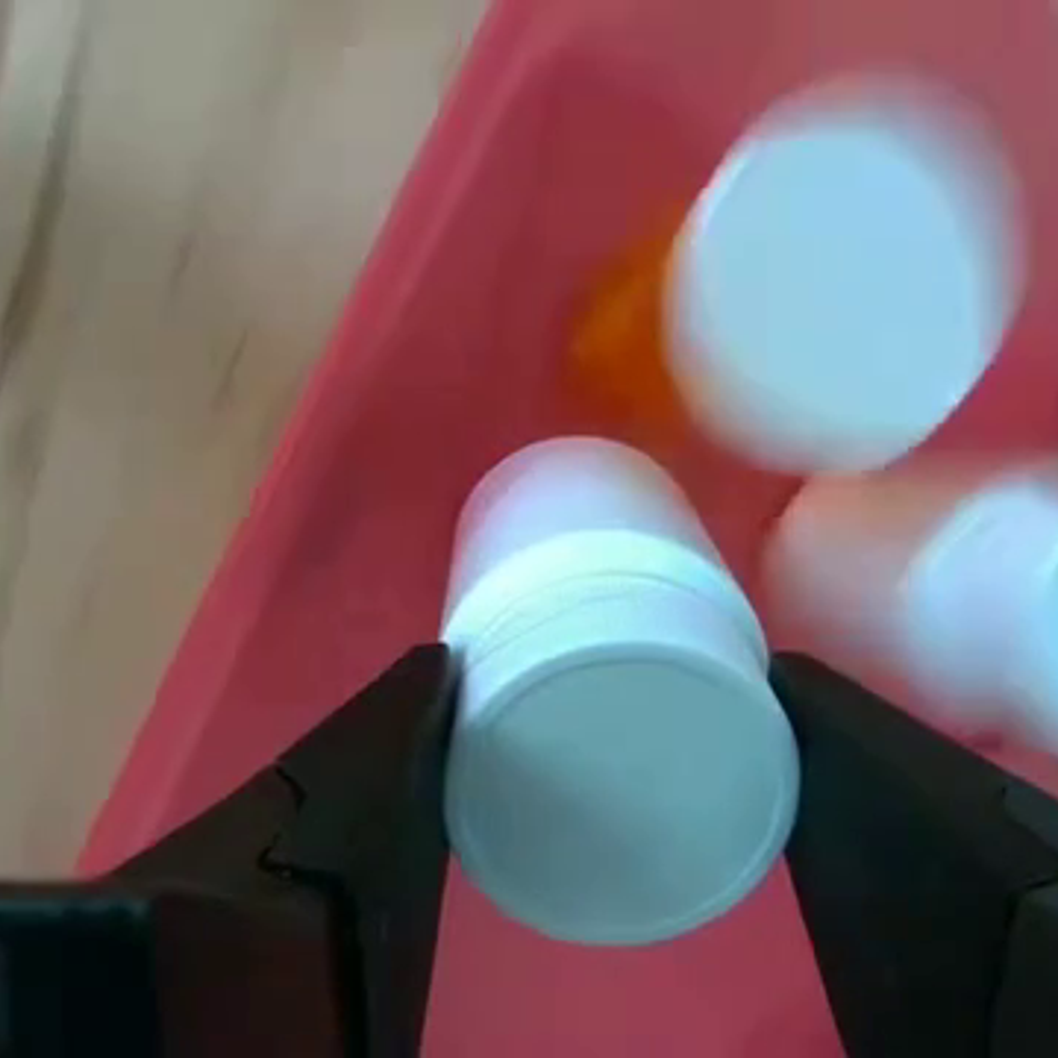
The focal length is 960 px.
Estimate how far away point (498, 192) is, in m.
0.178
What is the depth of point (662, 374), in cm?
16.3
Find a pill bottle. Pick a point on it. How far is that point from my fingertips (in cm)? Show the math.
Where the fingertips would meet: pixel (626, 705), depth ≈ 11.0 cm
Pill bottle: pixel (621, 759), depth ≈ 9.1 cm
Forward = object depth − fingertip depth = 9.1 − 11.0 = -1.9 cm
Right of the fingertips ≈ -0.2 cm
Down from the fingertips ≈ 0.2 cm
Straight-line distance = √(forward² + right² + down²) = √((-1.9)² + (-0.2)² + 0.2²) = 1.9 cm
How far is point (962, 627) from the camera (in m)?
0.142
